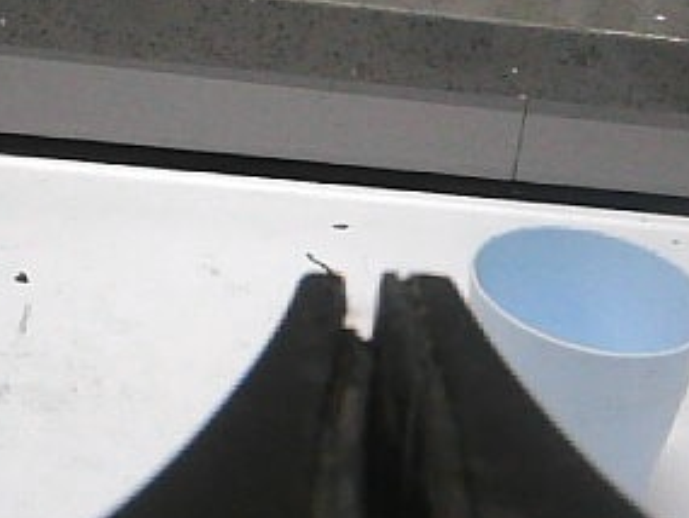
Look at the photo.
the depth at the surface at (598, 187)? Answer in millimetres. Just the number.
616

how far away is the surface at (436, 182) from the camera in this shot
Answer in millimetres. Just the number.
617

How long would a straight line from the surface at (320, 248) to the surface at (624, 156) be? Answer in millimetres. Just the number.
173

Give me the depth of the surface at (332, 71). Answer in millimetres. Just the number.
574

What's the camera depth reading for the surface at (624, 156)? Answer in millimetres. Just the number.
606

